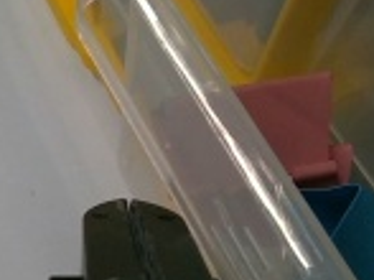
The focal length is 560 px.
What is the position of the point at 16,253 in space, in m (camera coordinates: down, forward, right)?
(0.058, 0.270, -0.087)

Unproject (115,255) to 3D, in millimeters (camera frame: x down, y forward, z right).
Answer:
(19, 90, -12)

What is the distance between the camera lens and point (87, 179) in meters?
0.297

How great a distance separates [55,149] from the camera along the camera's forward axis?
304 millimetres

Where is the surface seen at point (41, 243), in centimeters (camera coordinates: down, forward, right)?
(5.3, 27.5, -7.4)

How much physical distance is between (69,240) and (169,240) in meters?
0.192

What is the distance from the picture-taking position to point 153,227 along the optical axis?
0.357 ft

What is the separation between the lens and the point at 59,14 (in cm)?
33.6

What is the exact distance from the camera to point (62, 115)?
0.315 metres

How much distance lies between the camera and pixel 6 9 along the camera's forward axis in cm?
34.8

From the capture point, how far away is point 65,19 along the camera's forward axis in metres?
0.327

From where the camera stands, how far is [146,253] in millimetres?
93

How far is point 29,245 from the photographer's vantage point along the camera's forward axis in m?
0.273

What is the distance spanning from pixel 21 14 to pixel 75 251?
162 mm
